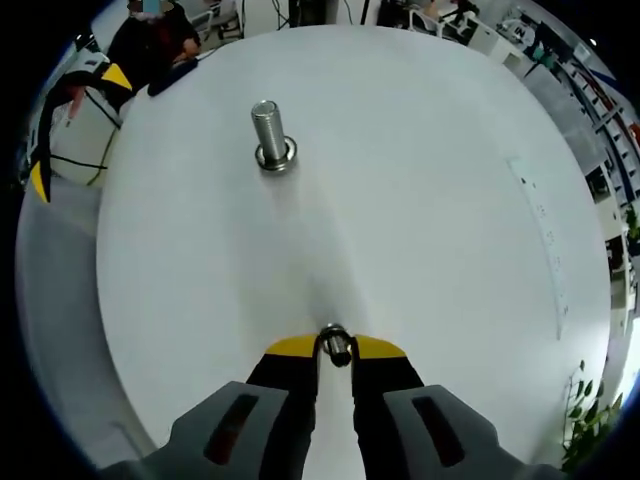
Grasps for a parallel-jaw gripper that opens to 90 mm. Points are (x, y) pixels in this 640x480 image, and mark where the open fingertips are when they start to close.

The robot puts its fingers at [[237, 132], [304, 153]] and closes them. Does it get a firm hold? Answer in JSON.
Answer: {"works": true}

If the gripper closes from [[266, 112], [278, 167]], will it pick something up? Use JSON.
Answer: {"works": true}

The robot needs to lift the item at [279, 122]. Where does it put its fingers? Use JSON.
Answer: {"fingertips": [[245, 145], [297, 130]]}

